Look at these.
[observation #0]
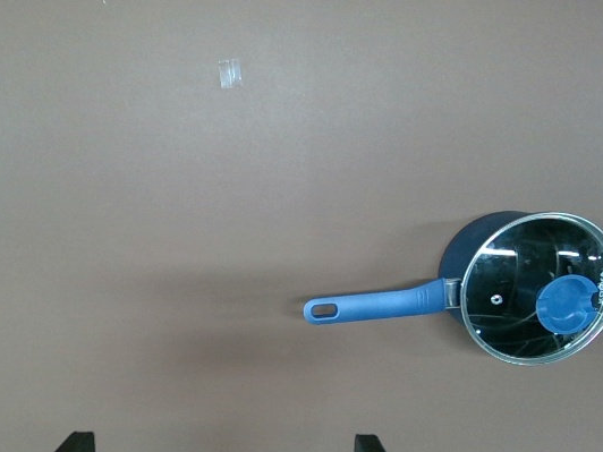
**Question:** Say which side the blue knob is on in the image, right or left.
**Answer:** Right

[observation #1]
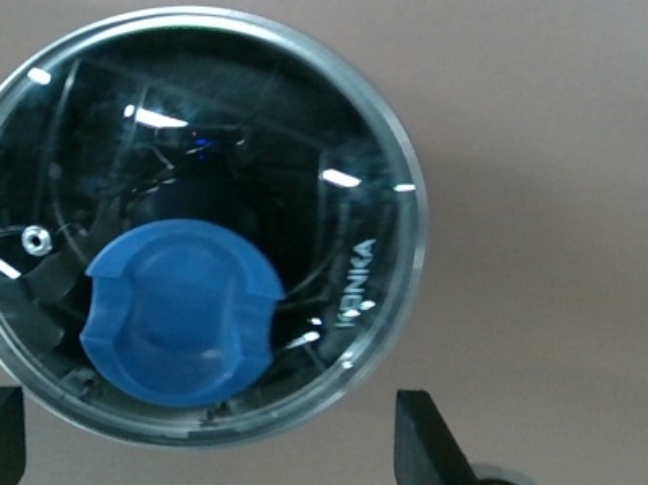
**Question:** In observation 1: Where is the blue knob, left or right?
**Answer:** Left

